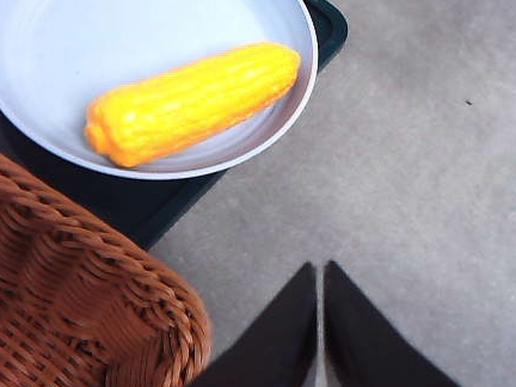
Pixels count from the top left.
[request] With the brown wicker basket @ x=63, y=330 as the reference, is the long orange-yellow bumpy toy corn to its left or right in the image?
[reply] right
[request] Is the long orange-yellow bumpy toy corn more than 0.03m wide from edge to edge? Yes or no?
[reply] yes
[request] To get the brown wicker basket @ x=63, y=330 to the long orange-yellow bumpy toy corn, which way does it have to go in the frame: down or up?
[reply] up
